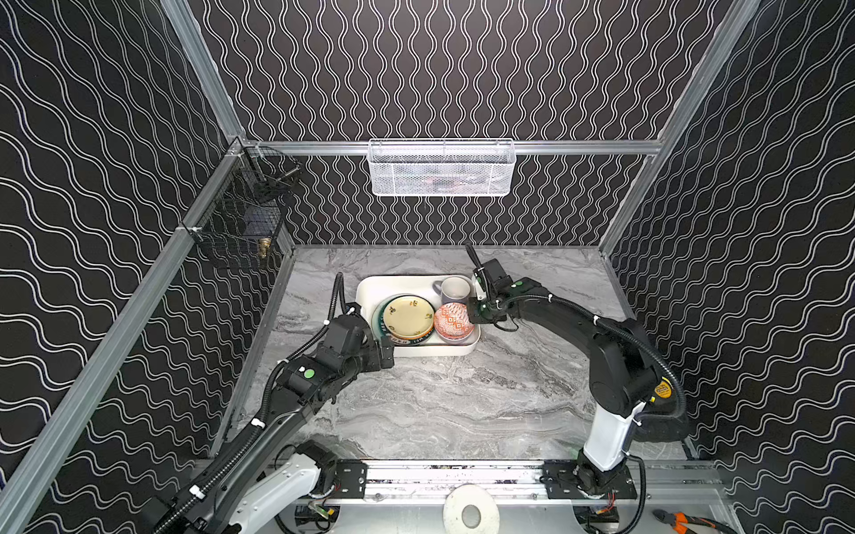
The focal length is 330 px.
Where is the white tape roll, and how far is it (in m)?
(458, 497), 0.734 m
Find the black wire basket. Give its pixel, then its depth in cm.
(238, 226), 95.6 cm
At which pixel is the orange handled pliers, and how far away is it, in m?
(680, 521), 0.702 m
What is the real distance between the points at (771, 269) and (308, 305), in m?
1.134
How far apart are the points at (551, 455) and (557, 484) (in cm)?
6.4
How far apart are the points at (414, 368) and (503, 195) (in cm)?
54.6
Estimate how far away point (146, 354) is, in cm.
63.8
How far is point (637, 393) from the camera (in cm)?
50.5
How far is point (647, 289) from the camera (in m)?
1.031
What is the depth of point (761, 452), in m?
0.657
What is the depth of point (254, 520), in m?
0.497
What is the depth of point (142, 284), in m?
0.619
